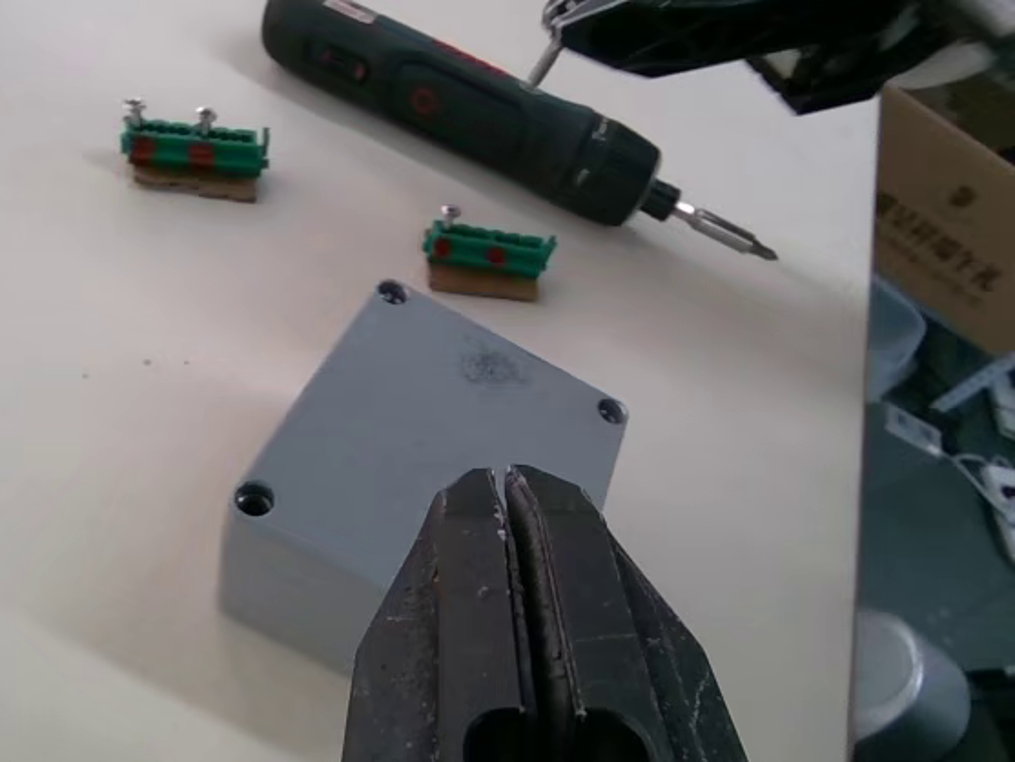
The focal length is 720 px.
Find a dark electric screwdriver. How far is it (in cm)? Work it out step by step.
Position in the image: (451, 110)
Endpoints: (501, 172), (540, 92)
Size in the image = sqrt((540 - 501)^2 + (172 - 92)^2) = 89 px
Actual size: about 3.3 cm
Depth = focal length * actual size / size in the image = 720 * 3.3 / 89 = 26.7 cm
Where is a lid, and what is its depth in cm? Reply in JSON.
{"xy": [469, 391], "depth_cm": 16.8}
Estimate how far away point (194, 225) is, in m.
0.239
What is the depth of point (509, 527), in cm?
8.2
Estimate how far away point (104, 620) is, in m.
0.166
